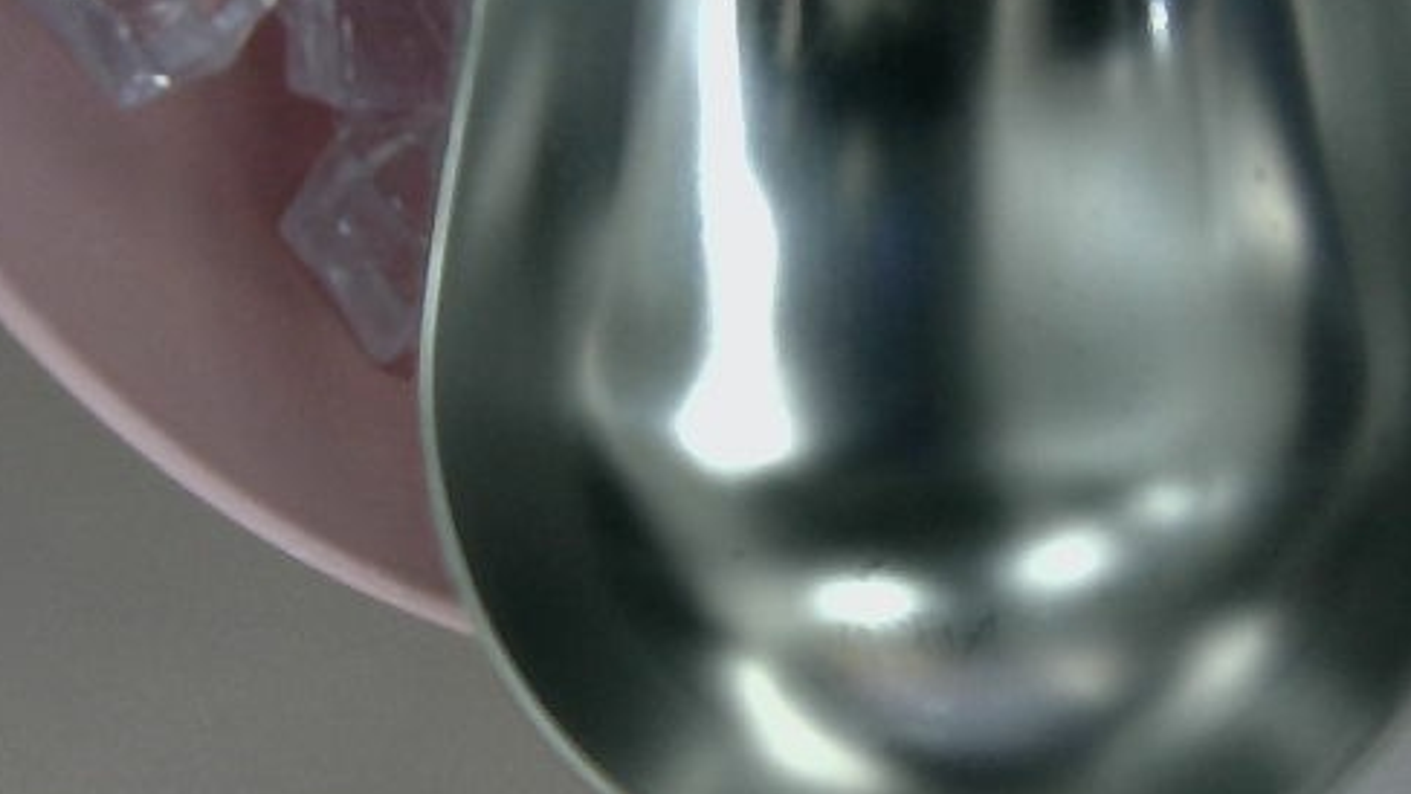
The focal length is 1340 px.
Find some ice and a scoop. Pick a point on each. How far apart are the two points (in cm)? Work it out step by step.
Ice: pixel (360, 215), depth ≈ 17.2 cm
Scoop: pixel (972, 346), depth ≈ 14.6 cm
Gap in the image plane ≈ 7.7 cm
Depth gap = 17.2 − 14.6 = 2.6 cm
Straight-line distance = √(gap in the image plane² + depth gap²) = √(7.7² + 2.6²) = 8.1 cm
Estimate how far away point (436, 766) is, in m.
0.254
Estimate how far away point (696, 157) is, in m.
0.151
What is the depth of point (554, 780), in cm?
25.3
